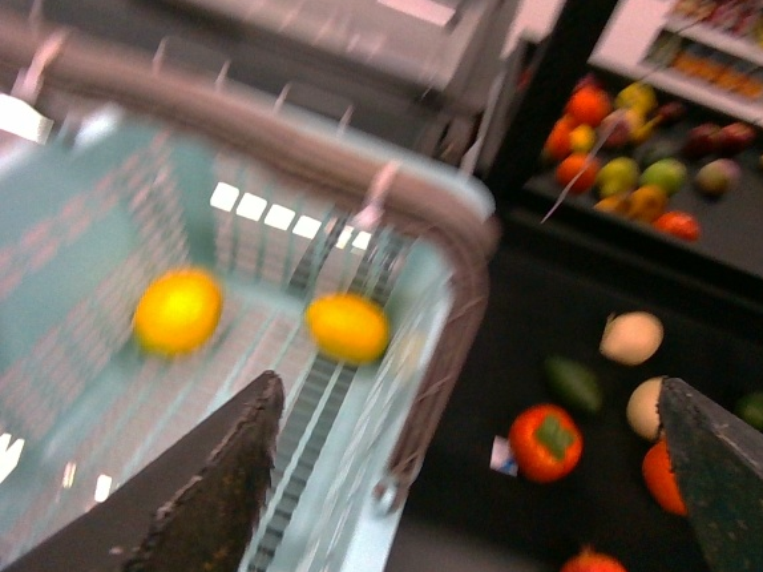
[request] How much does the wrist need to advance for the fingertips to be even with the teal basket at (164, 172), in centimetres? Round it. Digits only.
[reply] 31
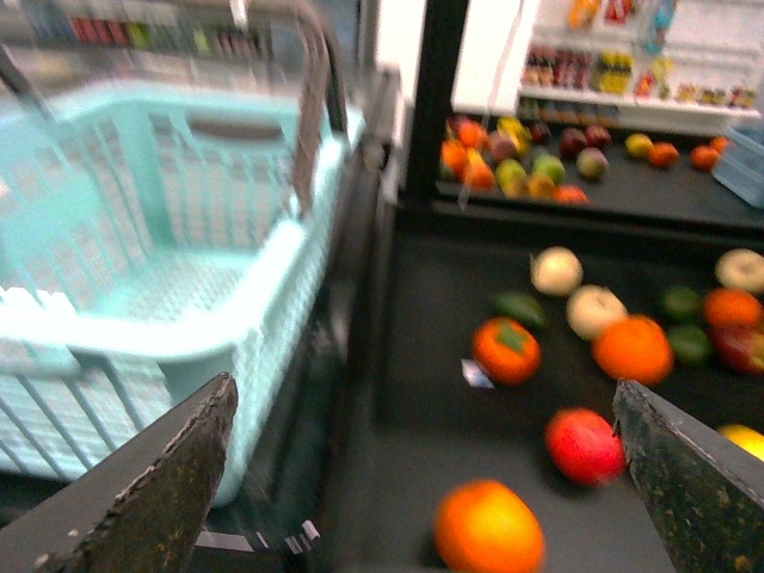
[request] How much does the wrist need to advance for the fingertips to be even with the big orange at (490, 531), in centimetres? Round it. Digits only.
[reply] 18
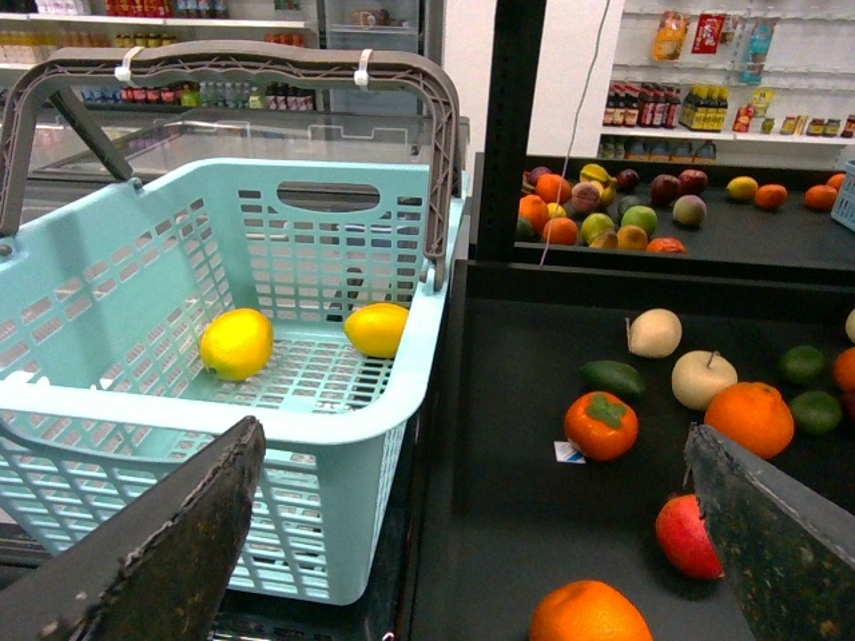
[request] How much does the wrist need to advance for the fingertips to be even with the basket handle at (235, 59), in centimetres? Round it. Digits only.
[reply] 27
